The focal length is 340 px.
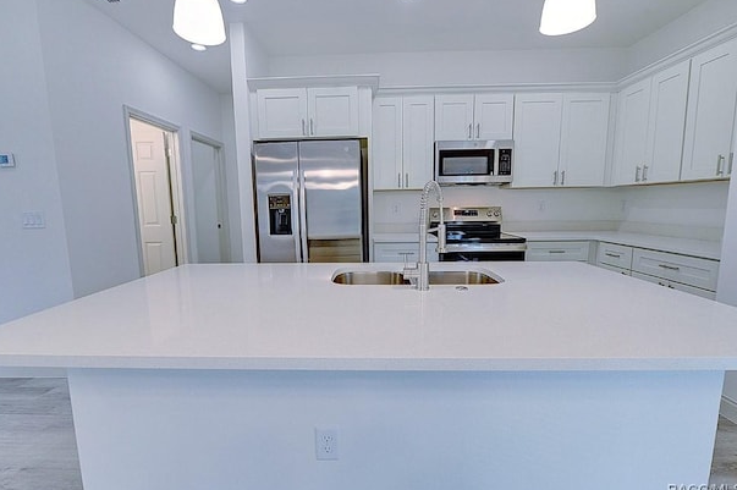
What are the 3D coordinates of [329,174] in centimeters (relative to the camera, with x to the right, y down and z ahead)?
(-34, -61, 292)

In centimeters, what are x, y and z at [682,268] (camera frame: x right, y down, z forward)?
(212, 16, 231)

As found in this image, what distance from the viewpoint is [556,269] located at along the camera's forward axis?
68.0 inches

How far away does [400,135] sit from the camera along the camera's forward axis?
3.45 m

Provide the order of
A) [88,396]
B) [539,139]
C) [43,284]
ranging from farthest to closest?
1. [539,139]
2. [43,284]
3. [88,396]

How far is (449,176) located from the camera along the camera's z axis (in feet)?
11.2

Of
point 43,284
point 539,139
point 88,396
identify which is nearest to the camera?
point 88,396

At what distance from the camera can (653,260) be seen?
8.37 feet

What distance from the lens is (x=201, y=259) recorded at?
4473mm

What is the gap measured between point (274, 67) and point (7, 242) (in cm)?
275

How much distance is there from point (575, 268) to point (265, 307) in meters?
1.54

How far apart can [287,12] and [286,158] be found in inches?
46.5

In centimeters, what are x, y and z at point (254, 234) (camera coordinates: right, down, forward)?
(-104, -10, 306)

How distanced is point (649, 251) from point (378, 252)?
7.11ft

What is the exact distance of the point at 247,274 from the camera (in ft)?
5.63

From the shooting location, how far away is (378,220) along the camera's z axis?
151 inches

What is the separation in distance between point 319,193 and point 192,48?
2115 millimetres

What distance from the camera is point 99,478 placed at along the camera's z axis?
1102 mm

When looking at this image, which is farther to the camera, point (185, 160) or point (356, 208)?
point (185, 160)

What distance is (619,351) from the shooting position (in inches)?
32.9

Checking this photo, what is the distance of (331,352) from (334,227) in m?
2.17

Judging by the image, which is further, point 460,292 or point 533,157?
point 533,157
